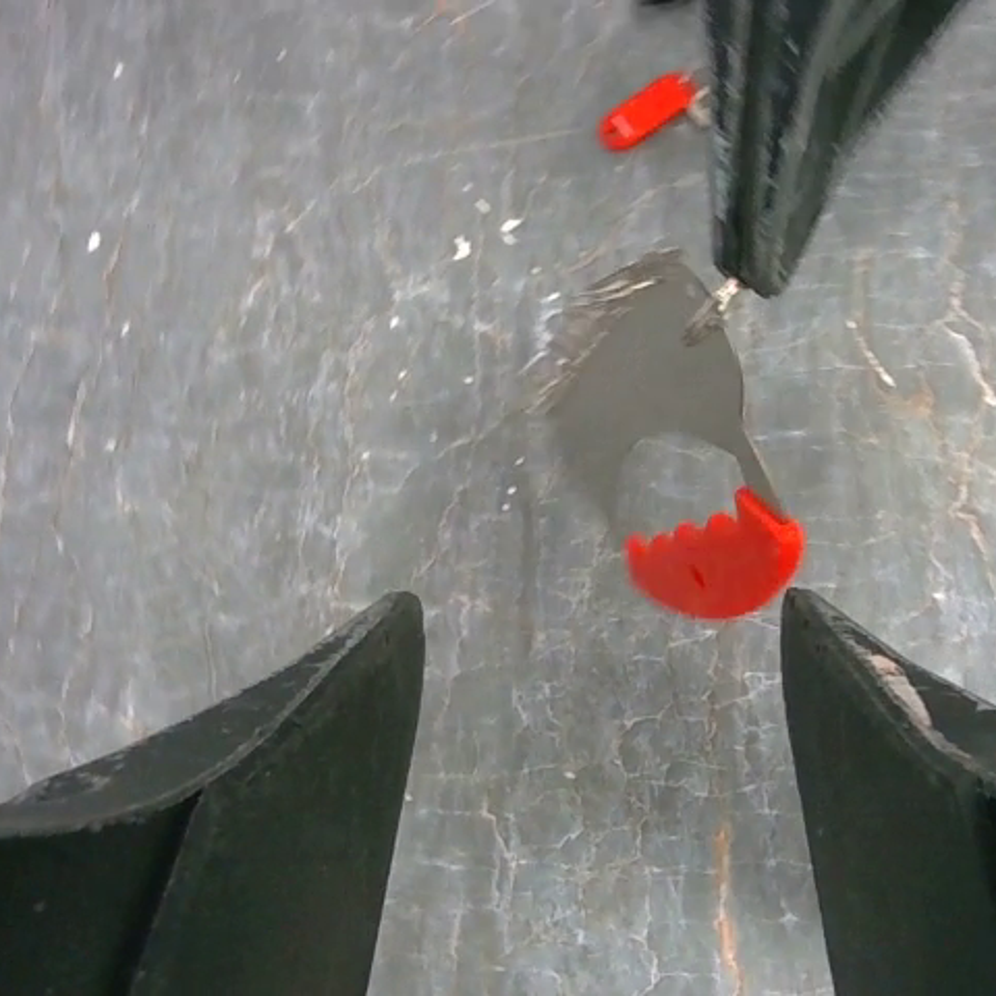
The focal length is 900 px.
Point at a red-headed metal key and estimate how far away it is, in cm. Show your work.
Pixel: (665, 98)
Edge pixels: (601, 140), (694, 81)
Span in the image = sqrt((694 - 601)**2 + (140 - 81)**2) = 110 px
True span ~ 4.9 cm
Distance = focal length * true span / span in the image = 900 * 4.9 / 110 = 40.1 cm
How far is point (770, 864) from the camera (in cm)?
34.3
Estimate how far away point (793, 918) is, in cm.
33.8
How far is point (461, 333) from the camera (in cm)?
40.8
